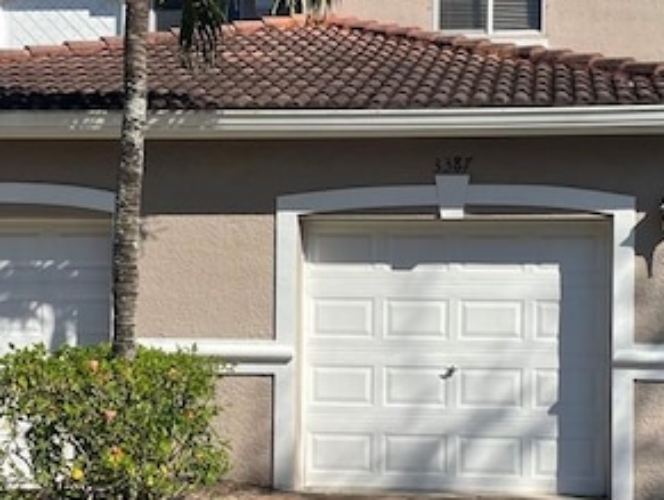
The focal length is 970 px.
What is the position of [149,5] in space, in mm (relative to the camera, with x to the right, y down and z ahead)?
(-1327, -1788, 7542)

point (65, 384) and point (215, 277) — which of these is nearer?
point (65, 384)

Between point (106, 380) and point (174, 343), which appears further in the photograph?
point (174, 343)

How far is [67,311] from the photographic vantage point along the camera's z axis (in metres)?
9.10

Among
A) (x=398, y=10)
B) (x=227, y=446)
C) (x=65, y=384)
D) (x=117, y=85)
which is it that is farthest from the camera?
(x=398, y=10)

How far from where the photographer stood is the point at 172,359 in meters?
7.05

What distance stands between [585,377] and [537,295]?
83 centimetres

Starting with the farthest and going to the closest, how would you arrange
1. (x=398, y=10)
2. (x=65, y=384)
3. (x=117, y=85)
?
(x=398, y=10) > (x=117, y=85) > (x=65, y=384)

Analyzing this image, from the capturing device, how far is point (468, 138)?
8320 mm

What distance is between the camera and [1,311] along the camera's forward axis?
30.2 ft

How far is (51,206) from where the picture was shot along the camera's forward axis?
902 centimetres

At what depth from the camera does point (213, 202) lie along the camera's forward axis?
8781mm

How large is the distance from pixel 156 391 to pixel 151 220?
2.61 metres

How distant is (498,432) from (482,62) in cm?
363

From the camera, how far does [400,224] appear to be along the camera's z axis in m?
8.63

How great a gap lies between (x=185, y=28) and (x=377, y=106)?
165 centimetres

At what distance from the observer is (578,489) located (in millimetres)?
8148

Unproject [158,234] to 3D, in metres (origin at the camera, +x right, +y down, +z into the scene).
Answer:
(-1.52, -0.13, 8.85)

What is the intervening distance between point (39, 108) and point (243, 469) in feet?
11.6

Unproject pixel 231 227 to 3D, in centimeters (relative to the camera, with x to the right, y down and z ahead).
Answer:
(-87, -19, 874)

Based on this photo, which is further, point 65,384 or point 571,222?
point 571,222

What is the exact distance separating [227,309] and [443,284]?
75.7 inches

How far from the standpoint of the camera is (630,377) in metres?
7.86
